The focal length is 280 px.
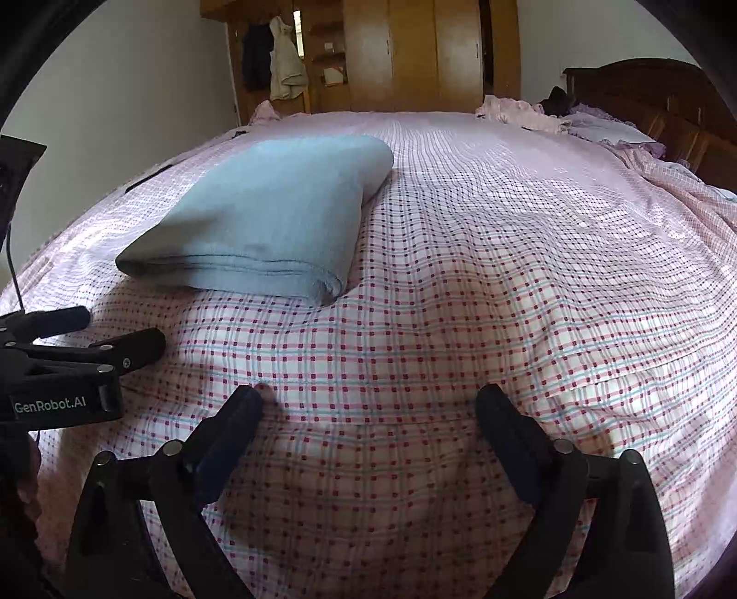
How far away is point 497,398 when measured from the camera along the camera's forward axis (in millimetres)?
96

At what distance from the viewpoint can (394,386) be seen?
116mm

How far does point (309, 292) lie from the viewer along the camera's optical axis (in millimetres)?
130

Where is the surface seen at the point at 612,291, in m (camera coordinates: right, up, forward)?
(0.162, 0.012, 0.138)

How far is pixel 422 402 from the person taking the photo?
111 mm

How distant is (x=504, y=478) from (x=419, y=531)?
1.46 inches

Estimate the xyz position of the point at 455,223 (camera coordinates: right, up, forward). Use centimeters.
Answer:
(6.4, 6.5, 20.3)

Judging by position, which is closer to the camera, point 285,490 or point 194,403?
point 285,490

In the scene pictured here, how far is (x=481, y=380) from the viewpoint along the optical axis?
0.116 meters

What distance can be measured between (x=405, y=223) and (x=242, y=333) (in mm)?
137

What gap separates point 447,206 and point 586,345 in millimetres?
162

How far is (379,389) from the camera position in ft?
0.380

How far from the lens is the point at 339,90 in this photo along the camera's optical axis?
6.677ft

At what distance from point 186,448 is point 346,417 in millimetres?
64

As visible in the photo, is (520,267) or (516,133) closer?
(520,267)

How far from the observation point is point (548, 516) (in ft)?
0.138

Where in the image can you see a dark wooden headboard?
[653,101]

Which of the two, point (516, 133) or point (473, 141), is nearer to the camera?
point (473, 141)

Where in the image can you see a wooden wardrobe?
(414, 50)
